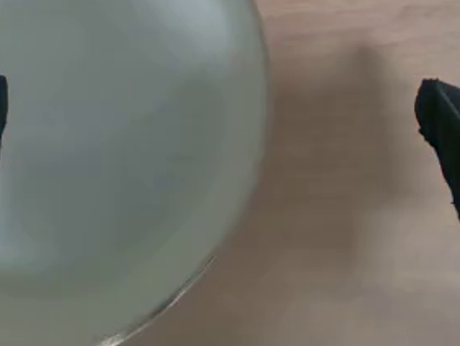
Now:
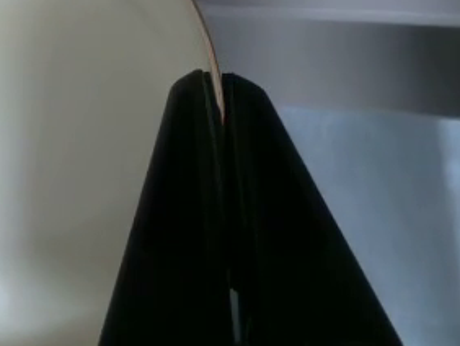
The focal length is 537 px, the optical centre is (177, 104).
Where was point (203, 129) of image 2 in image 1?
on the gripper
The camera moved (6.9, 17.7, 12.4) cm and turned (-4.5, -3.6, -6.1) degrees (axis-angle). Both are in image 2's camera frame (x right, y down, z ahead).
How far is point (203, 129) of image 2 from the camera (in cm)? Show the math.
In image 1: it moves with the camera, so can't triangulate
Depth by eye ≈ 10.3 cm
